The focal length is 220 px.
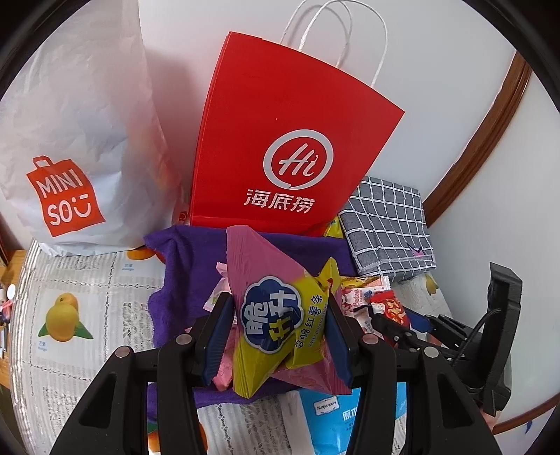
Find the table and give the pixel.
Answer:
(70,291)

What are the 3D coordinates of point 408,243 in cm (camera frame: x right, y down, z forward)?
(31.3, 0.2, 43.7)

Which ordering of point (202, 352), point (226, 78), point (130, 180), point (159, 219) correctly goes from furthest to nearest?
point (159, 219) → point (130, 180) → point (226, 78) → point (202, 352)

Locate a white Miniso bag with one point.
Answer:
(80, 147)

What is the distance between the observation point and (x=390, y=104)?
7.40 inches

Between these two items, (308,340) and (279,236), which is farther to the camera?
(279,236)

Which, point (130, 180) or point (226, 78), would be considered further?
point (130, 180)

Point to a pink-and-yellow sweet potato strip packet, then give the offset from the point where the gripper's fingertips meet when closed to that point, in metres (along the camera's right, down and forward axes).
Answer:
[276, 315], offset (0.001, -0.002, -0.037)

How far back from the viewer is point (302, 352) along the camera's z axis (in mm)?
97

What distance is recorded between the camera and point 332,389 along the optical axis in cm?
11.0

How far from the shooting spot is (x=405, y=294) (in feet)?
1.286

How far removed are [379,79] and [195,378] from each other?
425 millimetres

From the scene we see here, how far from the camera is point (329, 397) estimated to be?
6.42 inches

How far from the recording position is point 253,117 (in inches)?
7.00

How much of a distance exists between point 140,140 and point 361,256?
0.340 meters

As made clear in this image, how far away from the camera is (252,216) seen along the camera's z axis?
29.1 centimetres

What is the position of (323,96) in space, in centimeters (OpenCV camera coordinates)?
(4.7, -14.4, 17.2)

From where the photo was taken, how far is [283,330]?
0.093 meters

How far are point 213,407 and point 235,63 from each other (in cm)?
32.5

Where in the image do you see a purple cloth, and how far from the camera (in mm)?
(189, 266), 257 mm

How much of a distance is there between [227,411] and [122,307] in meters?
0.167
